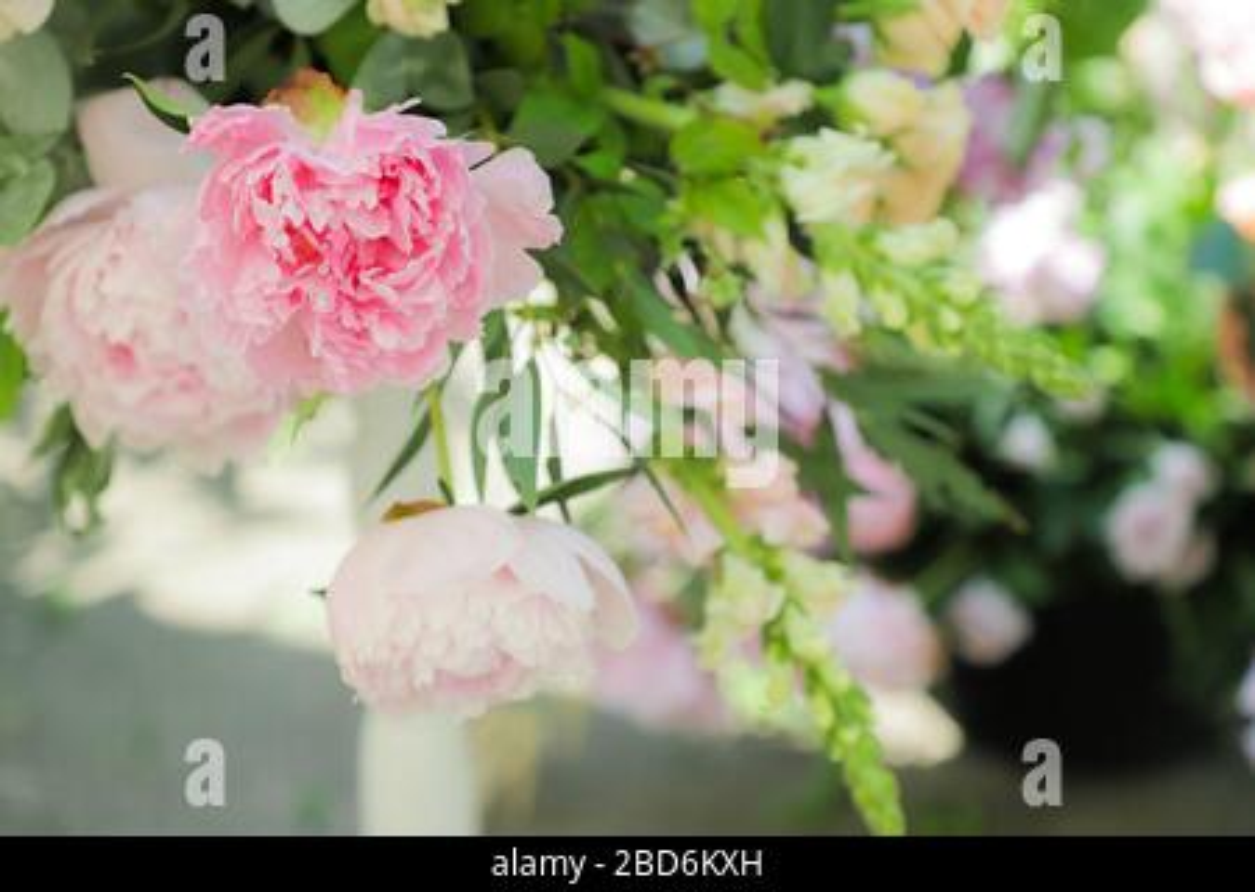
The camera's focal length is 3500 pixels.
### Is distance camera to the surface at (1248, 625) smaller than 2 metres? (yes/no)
No

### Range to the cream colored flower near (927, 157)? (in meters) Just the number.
1.32

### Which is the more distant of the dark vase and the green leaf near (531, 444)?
dark vase

